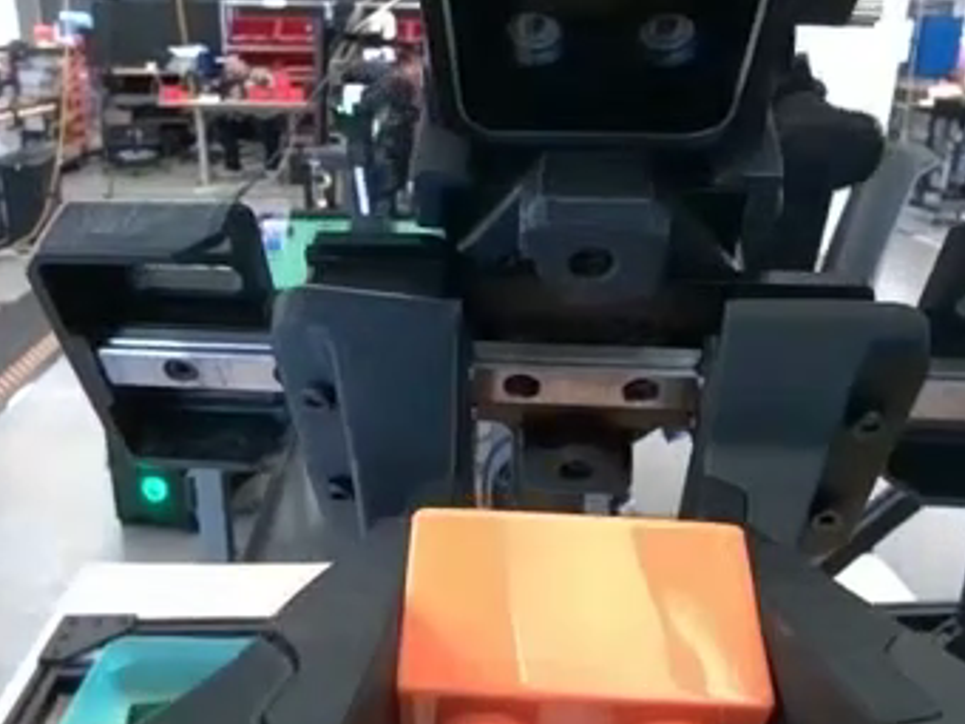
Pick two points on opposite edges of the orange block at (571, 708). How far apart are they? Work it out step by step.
Actual size ≈ 3.2 cm
Endpoints: (404, 708), (770, 708)
Apparent size = 770 - 404 = 366 px
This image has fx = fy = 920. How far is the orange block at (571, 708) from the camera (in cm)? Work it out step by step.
Distance = focal length * actual size / apparent size = 920 * 3.2 / 366 = 8.0 cm
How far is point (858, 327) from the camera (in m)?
0.139
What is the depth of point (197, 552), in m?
2.589
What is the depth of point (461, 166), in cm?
15.5
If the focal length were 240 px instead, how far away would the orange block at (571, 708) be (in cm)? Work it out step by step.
Distance = focal length * actual size / apparent size = 240 * 3.2 / 366 = 2.1 cm
